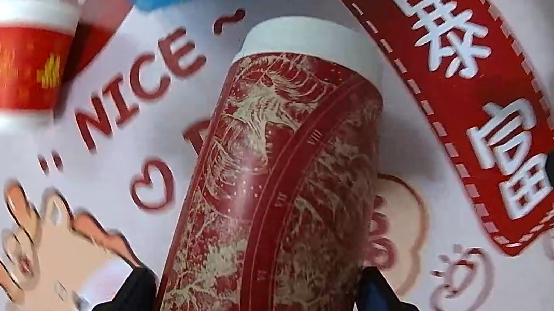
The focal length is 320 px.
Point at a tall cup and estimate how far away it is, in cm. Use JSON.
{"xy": [254, 309], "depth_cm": 8.5}
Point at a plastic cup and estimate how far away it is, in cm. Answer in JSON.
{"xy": [29, 33], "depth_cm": 14.1}
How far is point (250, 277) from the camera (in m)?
0.087
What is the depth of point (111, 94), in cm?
18.9
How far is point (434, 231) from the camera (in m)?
0.166
